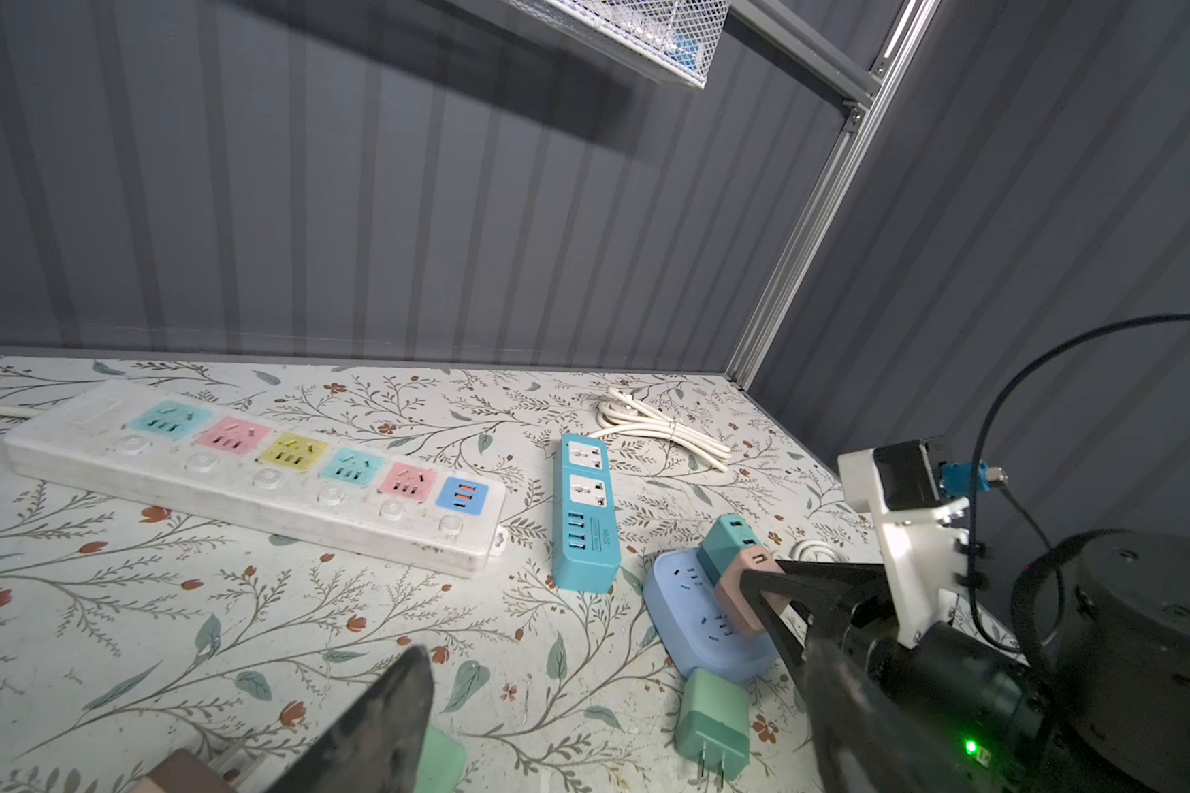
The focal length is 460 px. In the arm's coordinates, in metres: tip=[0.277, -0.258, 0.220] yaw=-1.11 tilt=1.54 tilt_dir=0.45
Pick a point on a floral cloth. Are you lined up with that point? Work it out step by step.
Floral cloth: pixel (161, 631)
Where the gripper would land if it went straight down: below the picture
Error right in the picture ≈ -0.197 m
Error up in the picture ≈ 0.113 m
Picture right, in the arm's axes = (cos(yaw), sin(yaw)) = (cos(-1.11), sin(-1.11)) = (0.445, -0.896)
Picture up, in the arm's axes = (-sin(yaw), cos(yaw)) = (0.896, 0.445)
Move = error right × picture right + error up × picture up = -0.197 × (0.445, -0.896) + 0.113 × (0.896, 0.445) = (0.014, 0.227) m
Goal = tip + move = (0.277, -0.258) + (0.014, 0.227) = (0.291, -0.031) m
Distance to move = √(0.014² + 0.227²) = 0.227 m
Lined up (within 0.02 m)? 0.227 ≥ 0.02, so no
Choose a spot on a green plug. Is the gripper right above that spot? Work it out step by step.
Green plug: pixel (442, 758)
Where the gripper would land if it went straight down: below the picture
Error right in the picture ≈ -0.030 m
Error up in the picture ≈ 0.065 m
Picture right, in the arm's axes = (cos(yaw), sin(yaw)) = (cos(-1.11), sin(-1.11)) = (0.445, -0.896)
Picture up, in the arm's axes = (-sin(yaw), cos(yaw)) = (0.896, 0.445)
Move = error right × picture right + error up × picture up = -0.030 × (0.445, -0.896) + 0.065 × (0.896, 0.445) = (0.045, 0.056) m
Goal = tip + move = (0.277, -0.258) + (0.045, 0.056) = (0.322, -0.202) m
Distance to move = √(0.045² + 0.056²) = 0.072 m
Lined up (within 0.02 m)? 0.072 ≥ 0.02, so no
